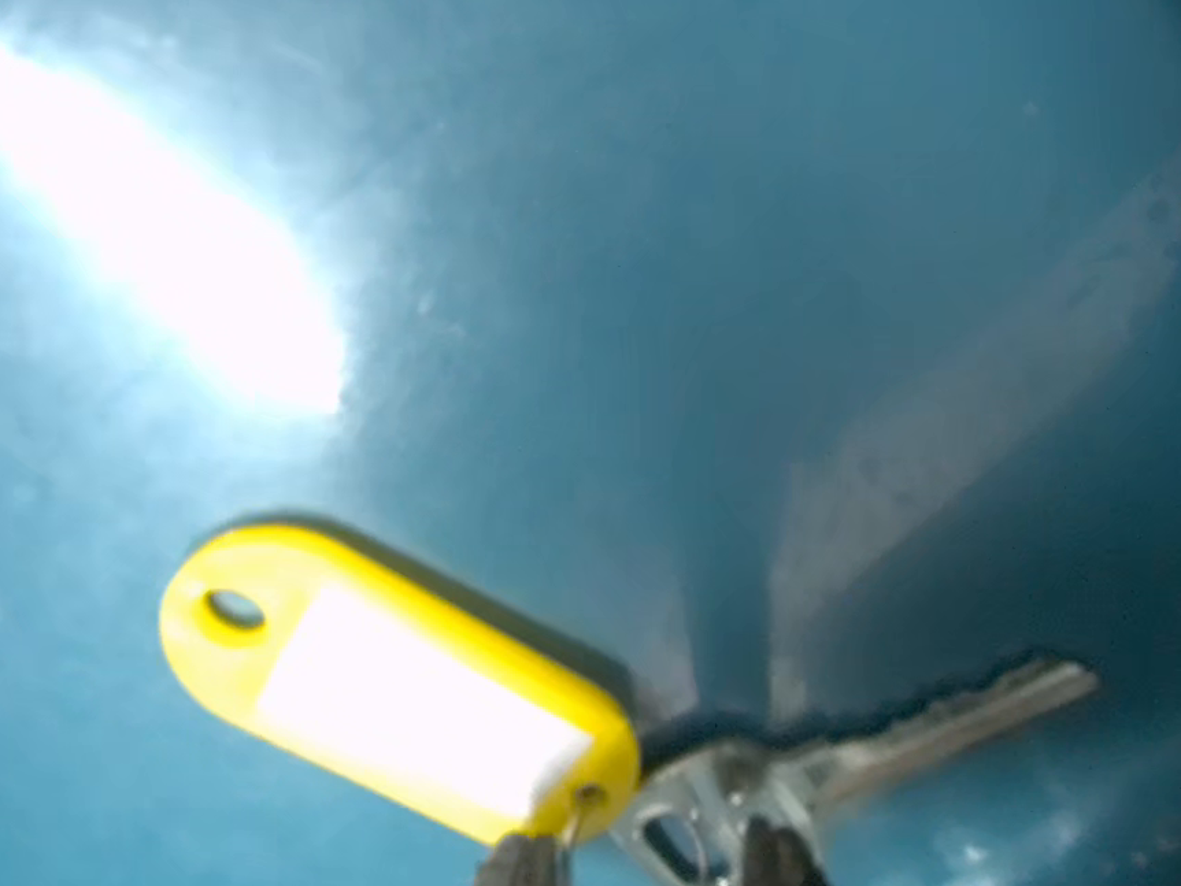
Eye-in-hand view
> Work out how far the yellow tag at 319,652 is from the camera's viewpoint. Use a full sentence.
The yellow tag at 319,652 lies at roughly 0.086m from the camera.
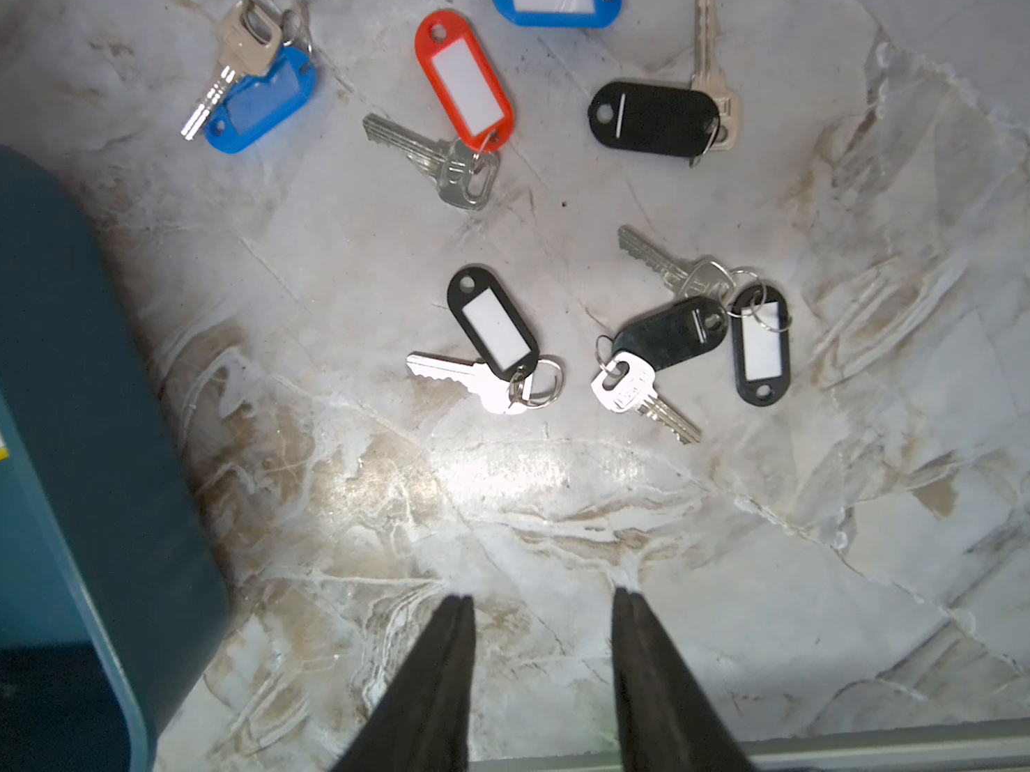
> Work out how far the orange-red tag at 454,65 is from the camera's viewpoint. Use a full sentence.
The orange-red tag at 454,65 lies at roughly 0.171m from the camera.
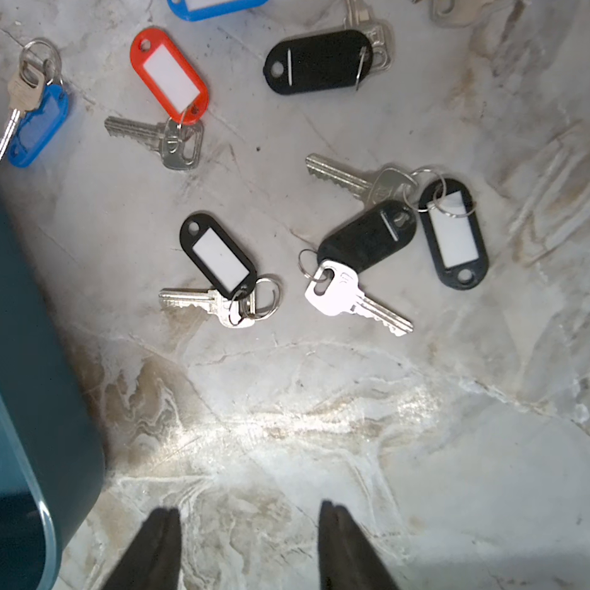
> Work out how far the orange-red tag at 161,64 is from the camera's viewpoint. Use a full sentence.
The orange-red tag at 161,64 lies at roughly 0.205m from the camera.
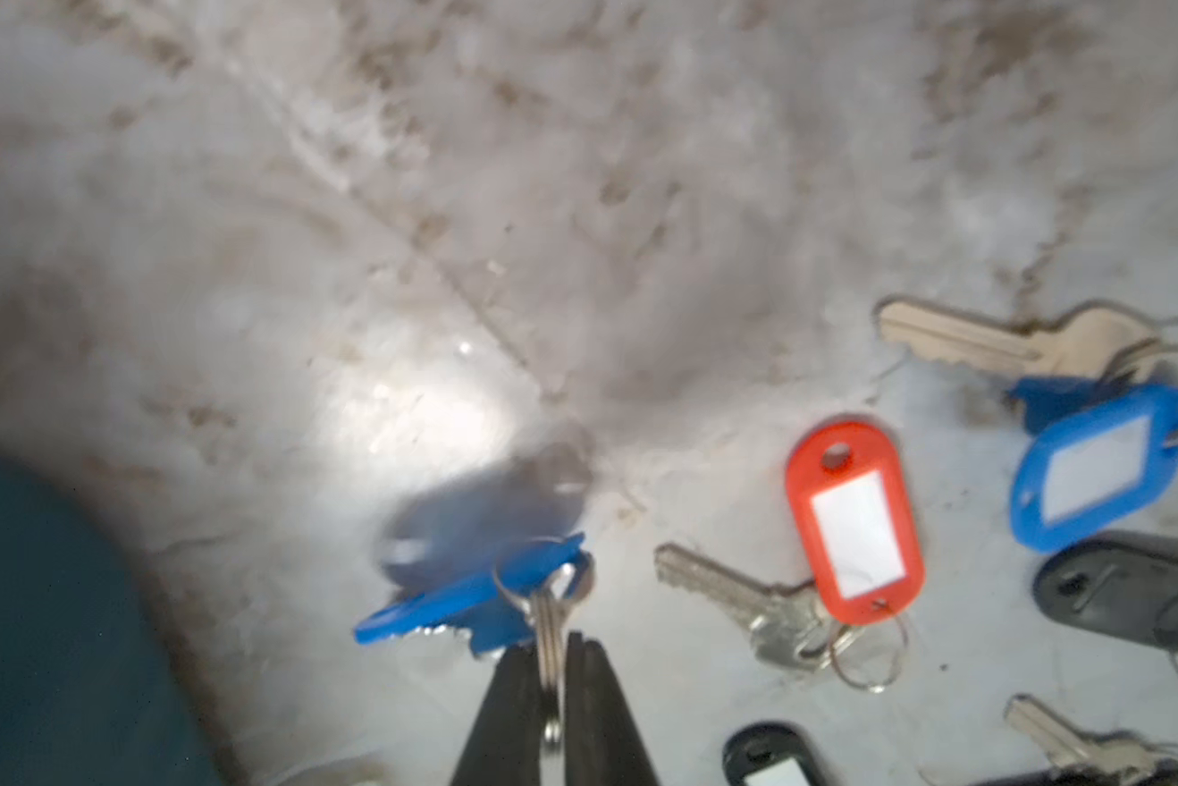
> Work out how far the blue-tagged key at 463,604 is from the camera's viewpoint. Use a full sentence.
The blue-tagged key at 463,604 lies at roughly 0.119m from the camera.
